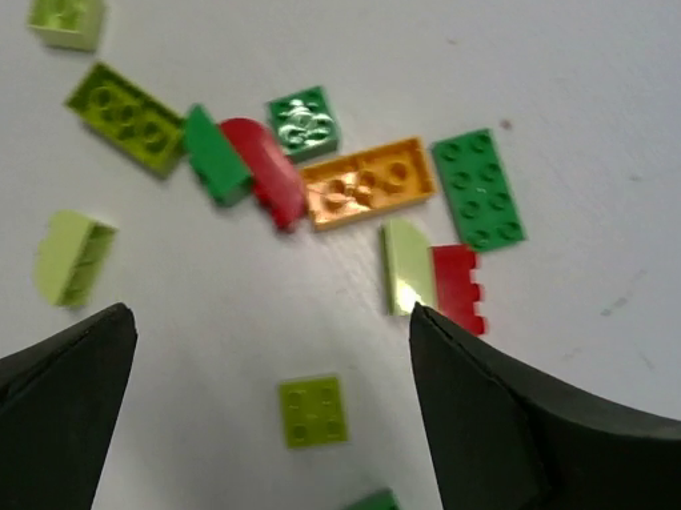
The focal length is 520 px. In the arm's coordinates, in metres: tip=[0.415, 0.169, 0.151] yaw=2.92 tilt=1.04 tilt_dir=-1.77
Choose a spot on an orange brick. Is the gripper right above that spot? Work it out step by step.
Orange brick: pixel (365, 184)
Spot straight below the gripper: (293, 326)
Error right in the image ≈ 0.039 m
Error up in the image ≈ 0.074 m
Image right, in the arm's axes = (cos(yaw), sin(yaw)) = (cos(2.92), sin(2.92)) = (-0.976, 0.220)
Image up, in the arm's axes = (-sin(yaw), cos(yaw)) = (-0.220, -0.976)
Move = error right × image right + error up × image up = 0.039 × (-0.976, 0.220) + 0.074 × (-0.220, -0.976) = (-0.054, -0.064) m
Goal = tip + move = (0.415, 0.169) + (-0.054, -0.064) = (0.361, 0.105) m
Length of the move = √((-0.054)² + (-0.064)²) = 0.084 m
Lined up (within 0.02 m)? 0.084 ≥ 0.02, so no
